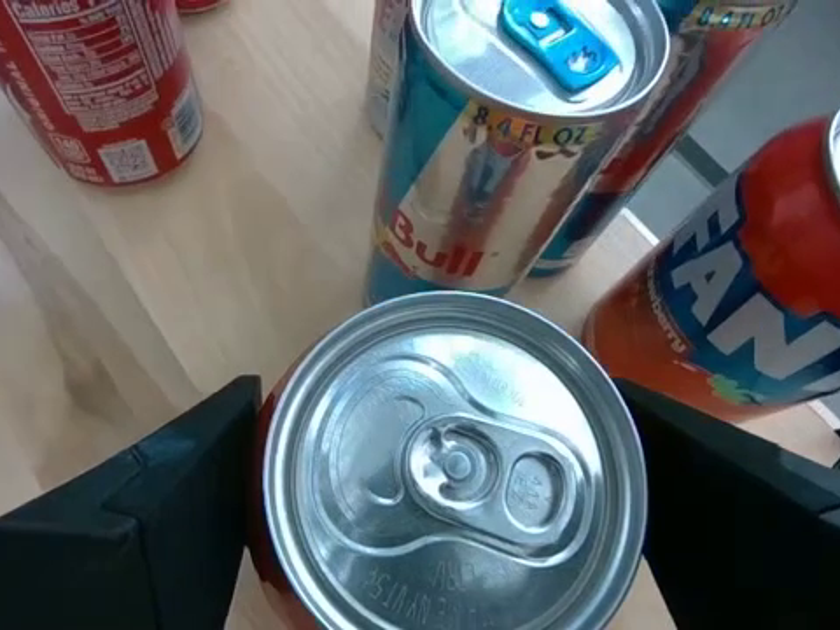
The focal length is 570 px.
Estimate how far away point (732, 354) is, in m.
0.151
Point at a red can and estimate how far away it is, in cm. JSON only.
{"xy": [790, 300], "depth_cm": 12.9}
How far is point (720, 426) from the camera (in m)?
0.082
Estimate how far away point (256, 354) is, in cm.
21.5
